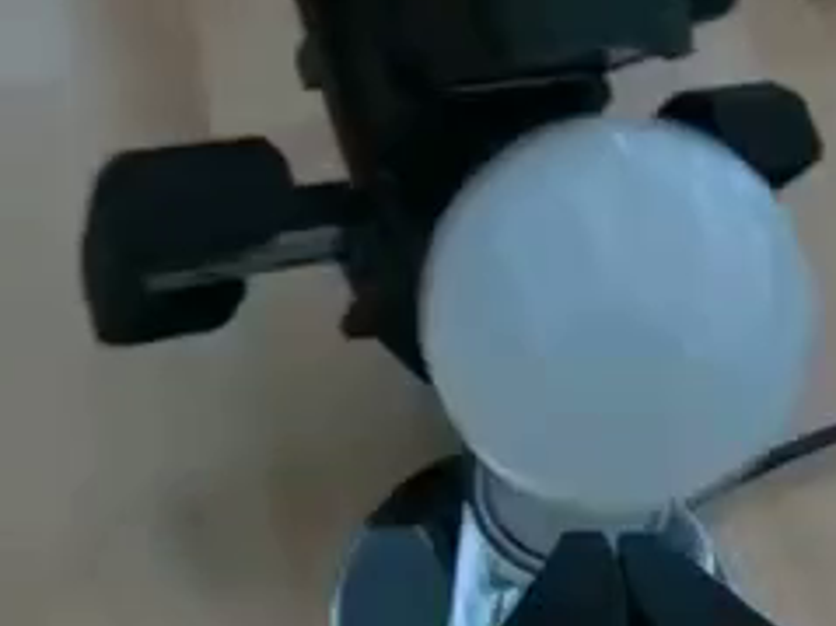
how wide would u say the bulb at (617, 288) is
Answer in centimetres. Answer: 5.7cm
How far is the bulb at (617, 288) from me, looking through this camera in centimetres? Answer: 15.7cm
